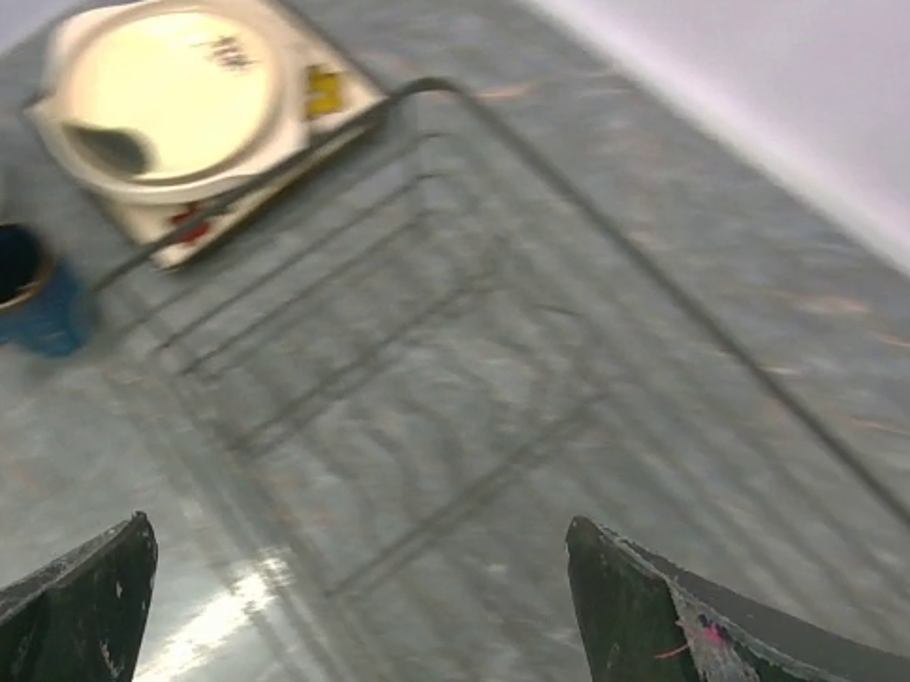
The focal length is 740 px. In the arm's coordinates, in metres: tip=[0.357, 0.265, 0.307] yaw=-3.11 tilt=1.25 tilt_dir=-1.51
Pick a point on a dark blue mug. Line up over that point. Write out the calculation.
Dark blue mug: at (27, 301)
Going straight down, the gripper lands at: (407, 664)
Offset right in the picture: about -0.218 m
Offset up in the picture: about 0.201 m
Picture right, in the arm's axes = (cos(yaw), sin(yaw)) = (cos(-3.11), sin(-3.11)) = (-1.000, -0.032)
Picture up, in the arm's axes = (-sin(yaw), cos(yaw)) = (0.032, -1.000)
Move = offset right * picture right + offset up * picture up = -0.218 * (-1.000, -0.032) + 0.201 * (0.032, -1.000) = (0.224, -0.194) m
Goal = tip + move = (0.357, 0.265) + (0.224, -0.194) = (0.581, 0.071) m
Length of the move = sqrt(0.224^2 + (-0.194)^2) = 0.296 m
Lined up before the move (within 0.02 m)? 0.296 >= 0.02, so no
